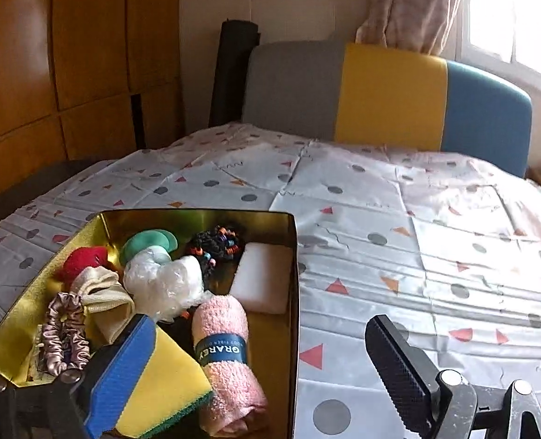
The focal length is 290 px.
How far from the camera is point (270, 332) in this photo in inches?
9.78

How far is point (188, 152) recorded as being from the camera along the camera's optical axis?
2.415ft

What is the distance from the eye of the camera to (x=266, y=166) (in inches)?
23.95

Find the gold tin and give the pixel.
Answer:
(293, 284)

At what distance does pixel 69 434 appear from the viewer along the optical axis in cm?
3.9

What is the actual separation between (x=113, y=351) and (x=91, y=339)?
171 mm

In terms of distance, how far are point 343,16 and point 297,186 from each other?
3.158 feet

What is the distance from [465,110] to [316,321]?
917 millimetres

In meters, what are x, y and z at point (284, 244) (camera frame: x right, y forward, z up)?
(0.018, 0.350, -0.030)

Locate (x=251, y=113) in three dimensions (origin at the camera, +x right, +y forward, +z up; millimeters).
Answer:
(-71, 1050, 411)

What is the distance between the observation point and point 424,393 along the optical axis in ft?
0.200

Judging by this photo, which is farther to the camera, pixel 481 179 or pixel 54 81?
pixel 54 81

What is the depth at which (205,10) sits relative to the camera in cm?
114.7

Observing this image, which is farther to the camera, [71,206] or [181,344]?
[71,206]

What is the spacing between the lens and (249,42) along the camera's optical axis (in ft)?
3.481

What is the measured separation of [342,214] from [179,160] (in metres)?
0.425

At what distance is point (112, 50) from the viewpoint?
89.4cm

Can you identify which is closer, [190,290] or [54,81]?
[190,290]
